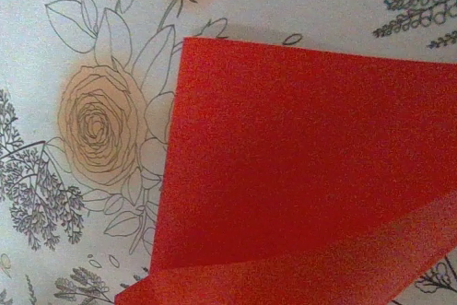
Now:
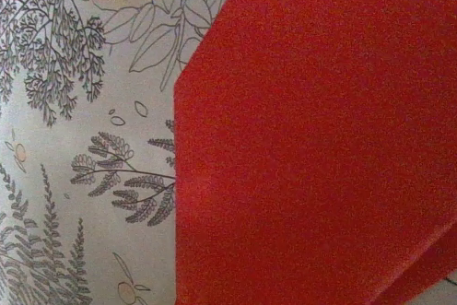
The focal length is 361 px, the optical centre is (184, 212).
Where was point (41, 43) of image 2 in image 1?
[27, 187]
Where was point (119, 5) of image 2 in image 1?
[95, 186]
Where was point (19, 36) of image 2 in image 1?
[5, 174]
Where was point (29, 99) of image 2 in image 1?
[15, 223]
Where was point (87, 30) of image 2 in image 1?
[69, 193]
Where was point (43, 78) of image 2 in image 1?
[28, 213]
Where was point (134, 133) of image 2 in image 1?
[108, 275]
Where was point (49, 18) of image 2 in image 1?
[34, 172]
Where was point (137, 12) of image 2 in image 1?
[110, 196]
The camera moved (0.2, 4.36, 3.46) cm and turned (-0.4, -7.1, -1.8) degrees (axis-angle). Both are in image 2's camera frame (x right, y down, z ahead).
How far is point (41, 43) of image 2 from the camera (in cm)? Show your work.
Match in image 1: (27, 187)
Lens distortion: small
Without the rotation = (27, 187) rotated by (0.4, 7.1, 1.8) degrees = (78, 182)
Shift in y = 182 - 43 = 139 px
Pixels from centre = 182 - 212 = -30 px
Depth = (focal length × move down - pixels from centre × move ahead) / shift = (361 × 4.36 - (-30) × 3.46) / 139 = (1573.96 - (-103.8)) / 139 = 1677.76 / 139 = 12.1 cm
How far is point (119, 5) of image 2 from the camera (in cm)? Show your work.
Match in image 1: (95, 186)
Lens distortion: small
Without the rotation = (95, 186) rotated by (0.4, 7.1, 1.8) degrees = (142, 182)
Shift in y = 182 - 5 = 177 px
Pixels from centre = 182 - 212 = -30 px
Depth = (focal length × move down - pixels from centre × move ahead) / shift = (361 × 4.36 - (-30) × 3.46) / 177 = (1573.96 - (-103.8)) / 177 = 1677.76 / 177 = 9.5 cm
